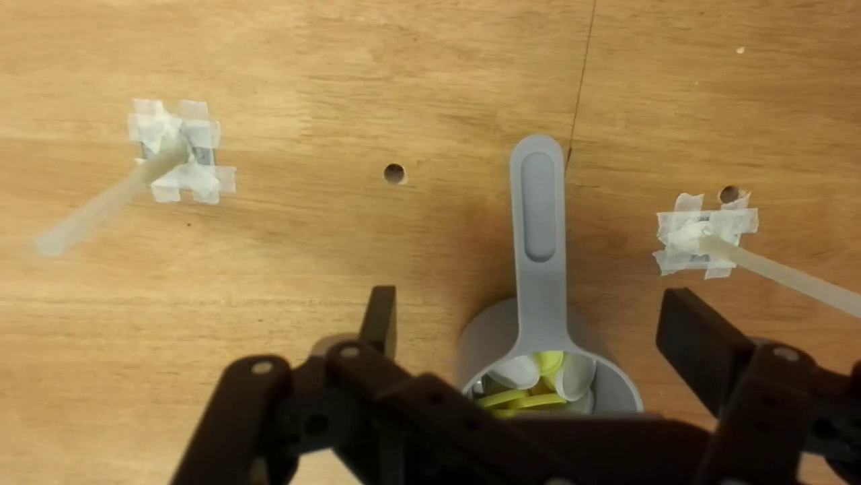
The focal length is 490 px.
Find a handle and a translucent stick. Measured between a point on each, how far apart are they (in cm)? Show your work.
Handle: at (536, 155), depth: about 17.4 cm
Translucent stick: at (70, 231), depth: about 14.7 cm
Difference in the image plane: about 14.6 cm
Depth difference = 17.4 - 14.7 = 2.7 cm
Straight-line distance = sqrt(difference in the image plane^2 + depth difference^2) = sqrt(14.6^2 + 2.7^2) = 14.8 cm
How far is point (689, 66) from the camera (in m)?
0.212
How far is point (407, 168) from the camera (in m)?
0.231
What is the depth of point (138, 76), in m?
0.215
